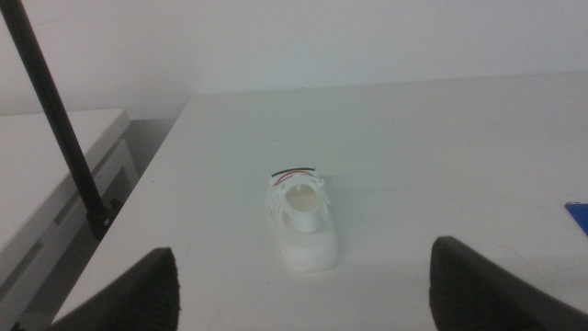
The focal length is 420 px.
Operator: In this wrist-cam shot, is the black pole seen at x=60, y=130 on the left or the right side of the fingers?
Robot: left
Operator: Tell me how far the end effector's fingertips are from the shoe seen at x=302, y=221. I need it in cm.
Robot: 20.3 cm
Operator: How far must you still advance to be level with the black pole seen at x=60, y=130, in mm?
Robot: 317 mm
